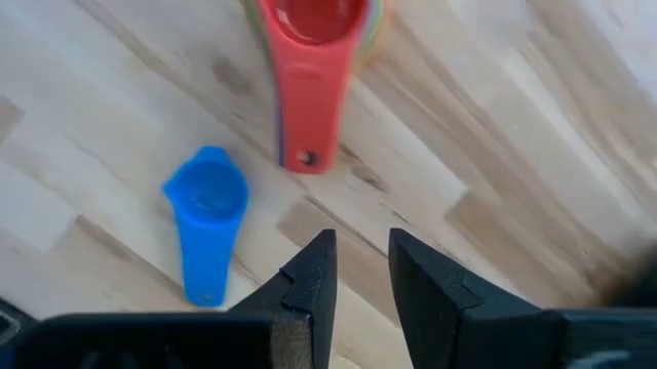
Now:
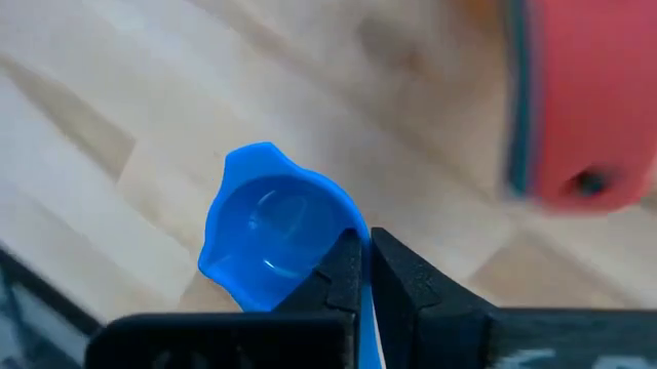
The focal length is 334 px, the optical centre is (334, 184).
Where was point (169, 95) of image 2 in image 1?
[65, 83]
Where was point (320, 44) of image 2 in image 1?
[188, 68]
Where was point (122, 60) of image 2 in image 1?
[21, 49]
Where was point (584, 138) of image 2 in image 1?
[302, 136]
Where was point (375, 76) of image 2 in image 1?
[223, 93]
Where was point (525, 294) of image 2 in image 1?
[308, 232]
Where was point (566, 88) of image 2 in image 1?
[292, 114]
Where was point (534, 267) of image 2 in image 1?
[313, 215]
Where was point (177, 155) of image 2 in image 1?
[67, 128]
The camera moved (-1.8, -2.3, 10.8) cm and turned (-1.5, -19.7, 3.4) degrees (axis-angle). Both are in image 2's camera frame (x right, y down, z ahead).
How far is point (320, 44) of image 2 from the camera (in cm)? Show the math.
Same point in image 1: (188, 68)
Lens distortion: small
With the camera's turn undone = (188, 68) rotated by (1.5, 19.7, -3.4) degrees = (304, 73)
Parallax in y = 73 − 44 = 29 px
Pixels from centre = 73 − 184 = -111 px
Depth = (focal length × move down − pixels from centre × move ahead) ÷ parallax = (334 × (-2.3) − (-111) × 10.8) ÷ 29 = (-768.2 − (-1198.8)) ÷ 29 = 430.6 ÷ 29 = 14.8 cm
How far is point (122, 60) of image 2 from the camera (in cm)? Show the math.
Same point in image 1: (21, 49)
Lens distortion: small
With the camera's turn undone = (21, 49) rotated by (1.5, 19.7, -3.4) degrees = (182, 80)
Parallax in x = 182 − 122 = 60 px
Pixels from centre = 182 − 334 = -152 px
Depth = (focal length × move right − pixels from centre × move ahead) ÷ parallax = (334 × (-1.8) − (-152) × 10.8) ÷ 60 = (-601.2 − (-1641.6)) ÷ 60 = 1040.4 ÷ 60 = 17.3 cm
